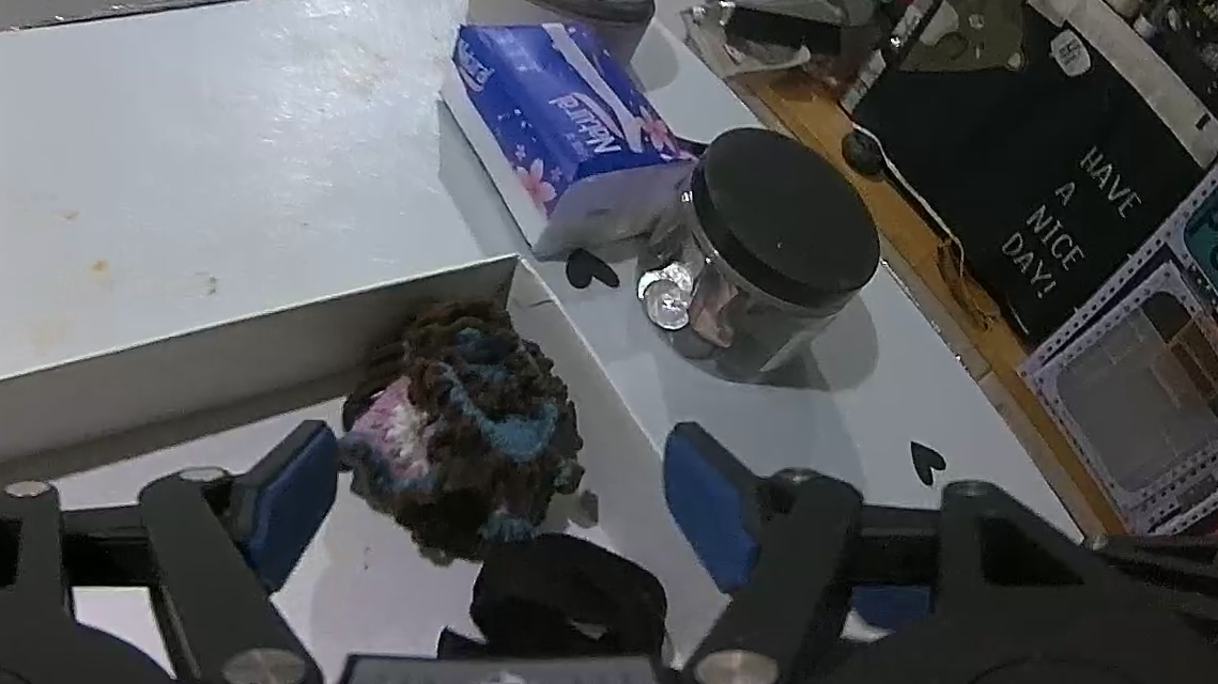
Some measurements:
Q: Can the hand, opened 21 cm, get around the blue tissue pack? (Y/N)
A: Y.
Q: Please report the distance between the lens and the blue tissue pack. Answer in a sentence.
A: The camera is 36.7 cm from the blue tissue pack.
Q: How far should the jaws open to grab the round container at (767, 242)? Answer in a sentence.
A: It's about 8.9 cm across.
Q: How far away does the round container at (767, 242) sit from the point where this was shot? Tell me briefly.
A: About 32.7 cm from the camera.
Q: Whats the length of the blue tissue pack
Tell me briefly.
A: Around 12.6 cm, longest side.
